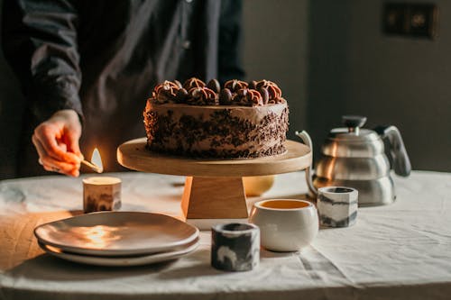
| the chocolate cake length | 0.20 m |
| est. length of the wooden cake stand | 0.28 m |
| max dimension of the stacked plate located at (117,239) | 0.21 m |
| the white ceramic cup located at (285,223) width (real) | 0.09 m |
